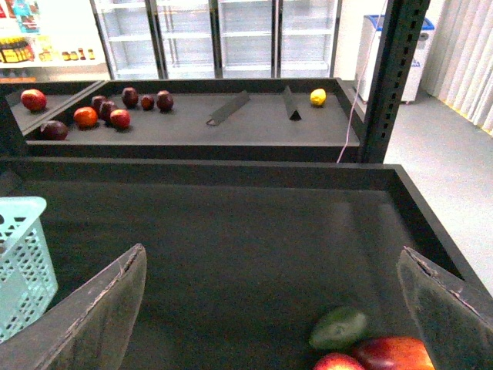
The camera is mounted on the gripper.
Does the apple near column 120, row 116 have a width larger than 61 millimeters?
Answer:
yes
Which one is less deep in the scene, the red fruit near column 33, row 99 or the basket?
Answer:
basket
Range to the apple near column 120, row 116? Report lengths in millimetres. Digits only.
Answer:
1198
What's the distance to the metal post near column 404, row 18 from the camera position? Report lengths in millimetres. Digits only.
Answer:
634
